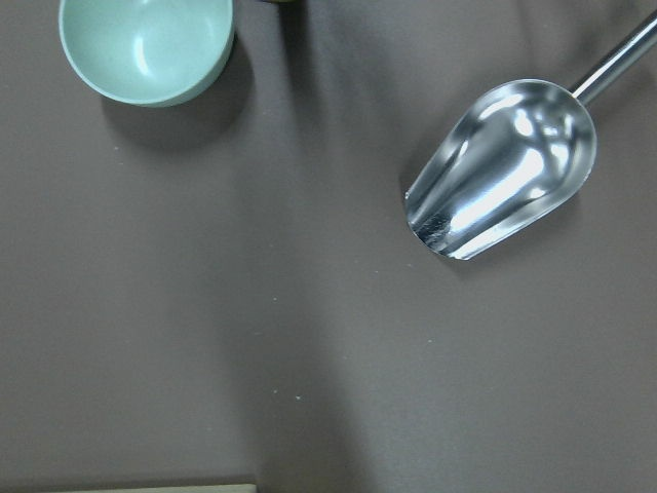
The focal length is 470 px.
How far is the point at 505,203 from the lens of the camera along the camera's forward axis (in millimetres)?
357

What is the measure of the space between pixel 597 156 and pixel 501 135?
0.088m

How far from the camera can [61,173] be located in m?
0.410

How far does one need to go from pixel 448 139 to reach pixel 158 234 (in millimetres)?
248

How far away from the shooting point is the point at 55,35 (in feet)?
1.360

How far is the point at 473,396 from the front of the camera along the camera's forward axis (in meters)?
0.377

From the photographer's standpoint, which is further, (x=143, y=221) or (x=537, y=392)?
(x=143, y=221)

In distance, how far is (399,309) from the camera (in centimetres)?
38.4

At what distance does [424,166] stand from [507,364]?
0.170 m

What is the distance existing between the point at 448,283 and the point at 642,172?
0.573 feet

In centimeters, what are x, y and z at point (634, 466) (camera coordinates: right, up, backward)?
(23.6, -17.2, -36.5)

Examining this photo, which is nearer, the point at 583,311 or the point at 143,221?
the point at 583,311

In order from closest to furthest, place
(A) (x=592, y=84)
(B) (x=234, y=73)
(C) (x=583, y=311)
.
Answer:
(A) (x=592, y=84), (C) (x=583, y=311), (B) (x=234, y=73)

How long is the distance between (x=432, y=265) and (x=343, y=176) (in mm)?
103

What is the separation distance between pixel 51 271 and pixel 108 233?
6.0cm

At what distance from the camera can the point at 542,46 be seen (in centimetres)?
38.1

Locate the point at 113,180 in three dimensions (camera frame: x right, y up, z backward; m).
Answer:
(-0.185, 0.055, -0.406)

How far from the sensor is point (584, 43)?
0.378 m

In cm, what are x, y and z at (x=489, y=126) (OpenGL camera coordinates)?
(11.8, 8.7, -35.1)

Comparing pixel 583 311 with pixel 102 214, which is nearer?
pixel 583 311

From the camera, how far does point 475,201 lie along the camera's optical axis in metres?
0.361

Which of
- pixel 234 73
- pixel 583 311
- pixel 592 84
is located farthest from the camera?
pixel 234 73

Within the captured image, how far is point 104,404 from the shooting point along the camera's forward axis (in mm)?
401
